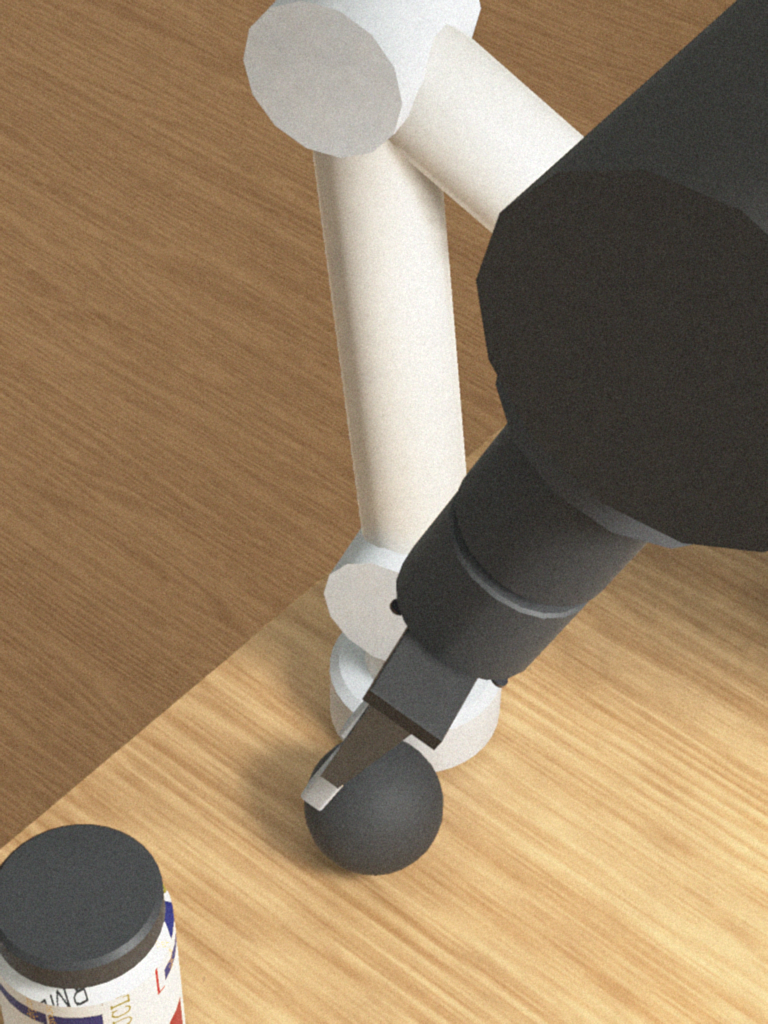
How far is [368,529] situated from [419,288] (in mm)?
124

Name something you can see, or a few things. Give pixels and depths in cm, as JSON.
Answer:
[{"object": "ball", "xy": [380, 814], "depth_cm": 82.4}]

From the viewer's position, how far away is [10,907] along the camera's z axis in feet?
2.301

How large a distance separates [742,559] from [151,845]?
0.313 meters

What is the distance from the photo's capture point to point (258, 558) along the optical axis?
1.894 m

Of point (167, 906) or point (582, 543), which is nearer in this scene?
point (582, 543)

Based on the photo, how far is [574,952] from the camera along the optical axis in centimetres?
83.8

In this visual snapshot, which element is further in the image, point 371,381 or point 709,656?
point 709,656

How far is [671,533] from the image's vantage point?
48.4 centimetres

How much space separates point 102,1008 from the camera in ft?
2.302

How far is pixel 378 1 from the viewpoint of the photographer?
658 mm

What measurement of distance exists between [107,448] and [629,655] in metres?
1.115

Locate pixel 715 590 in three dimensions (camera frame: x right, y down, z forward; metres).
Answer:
(0.154, 0.036, 0.976)

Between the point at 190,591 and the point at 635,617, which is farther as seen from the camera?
the point at 190,591

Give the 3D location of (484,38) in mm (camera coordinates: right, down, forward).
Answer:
(119, -560, 2486)

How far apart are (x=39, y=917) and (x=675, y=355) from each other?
1.145ft

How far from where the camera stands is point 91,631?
183.0cm

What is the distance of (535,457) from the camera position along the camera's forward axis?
50.9 cm
